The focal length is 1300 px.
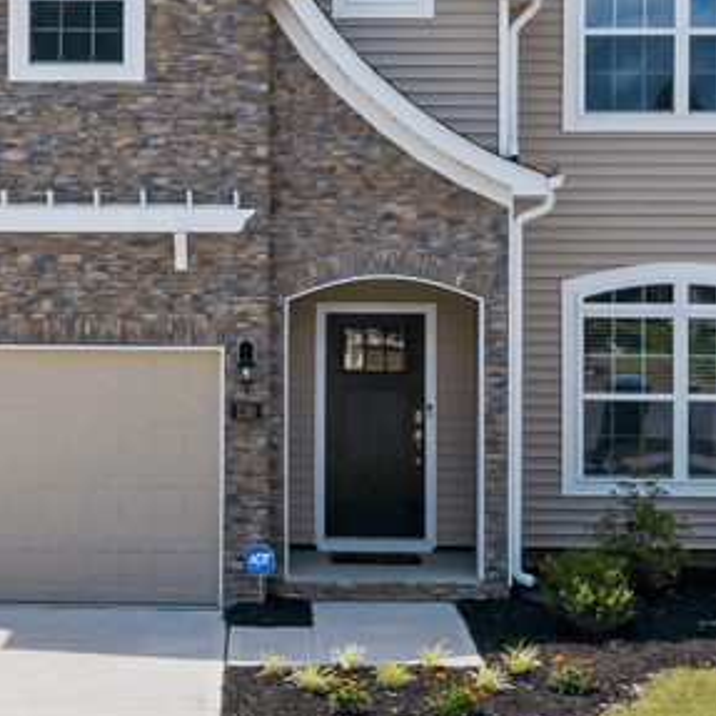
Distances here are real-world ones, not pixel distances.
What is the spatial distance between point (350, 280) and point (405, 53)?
247 centimetres

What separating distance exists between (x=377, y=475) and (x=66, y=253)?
4153 millimetres

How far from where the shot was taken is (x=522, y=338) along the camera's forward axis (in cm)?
1340

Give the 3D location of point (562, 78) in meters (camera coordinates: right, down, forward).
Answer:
(2.04, -2.81, 13.16)

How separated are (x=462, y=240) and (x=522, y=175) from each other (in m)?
0.78

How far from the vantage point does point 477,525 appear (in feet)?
41.3

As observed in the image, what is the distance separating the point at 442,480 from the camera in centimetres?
1344

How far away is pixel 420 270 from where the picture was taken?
11785 mm

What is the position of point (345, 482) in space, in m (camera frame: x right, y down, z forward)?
(-0.15, 1.24, 13.47)

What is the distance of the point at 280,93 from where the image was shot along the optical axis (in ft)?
37.4

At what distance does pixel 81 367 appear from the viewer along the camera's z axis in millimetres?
11406

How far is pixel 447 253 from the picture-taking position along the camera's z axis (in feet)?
38.7

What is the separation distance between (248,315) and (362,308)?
84.6 inches

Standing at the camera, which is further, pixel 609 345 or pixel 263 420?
pixel 609 345

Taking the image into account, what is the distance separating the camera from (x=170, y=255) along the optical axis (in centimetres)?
1123

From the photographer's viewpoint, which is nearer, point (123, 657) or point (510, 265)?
point (123, 657)

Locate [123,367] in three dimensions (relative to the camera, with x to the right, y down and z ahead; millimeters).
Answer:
(-2074, 94, 11438)

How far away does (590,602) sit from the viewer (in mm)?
11164

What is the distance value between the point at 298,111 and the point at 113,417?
3186 millimetres

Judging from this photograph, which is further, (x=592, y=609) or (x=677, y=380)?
(x=677, y=380)

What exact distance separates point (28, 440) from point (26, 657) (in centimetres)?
210
